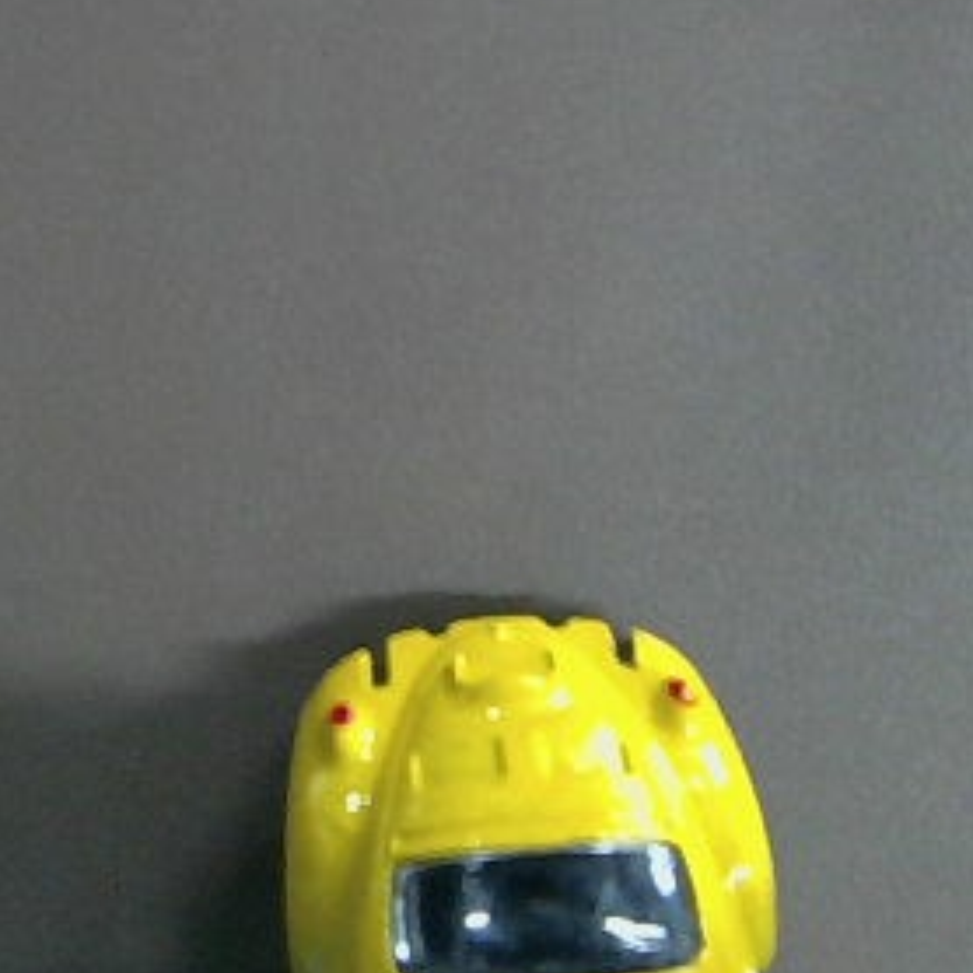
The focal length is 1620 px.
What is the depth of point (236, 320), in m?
0.18
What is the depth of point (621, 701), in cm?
15.5
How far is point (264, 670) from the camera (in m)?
0.18
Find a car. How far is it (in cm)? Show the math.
Pixel: (526, 848)
Edge pixels: (285, 868), (771, 868)
Apparent size = 771 - 285 = 486 px
Physical size ≈ 4.5 cm
Distance from the camera = focal length · physical size / apparent size = 1620 · 4.5 / 486 = 15.0 cm
